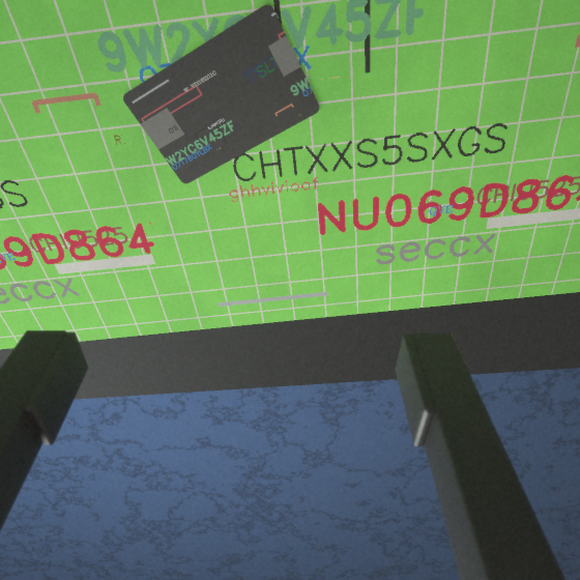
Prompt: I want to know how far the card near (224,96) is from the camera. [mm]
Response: Approximately 231 millimeters.

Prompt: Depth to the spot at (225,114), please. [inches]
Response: Maybe 9.3 inches.

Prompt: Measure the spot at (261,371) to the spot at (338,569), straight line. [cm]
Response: The distance is about 255.5 centimeters.

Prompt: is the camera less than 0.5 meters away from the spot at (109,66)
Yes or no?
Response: Yes.

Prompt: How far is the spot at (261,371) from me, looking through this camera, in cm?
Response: Roughly 35.3 centimeters.

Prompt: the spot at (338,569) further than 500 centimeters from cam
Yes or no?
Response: No.

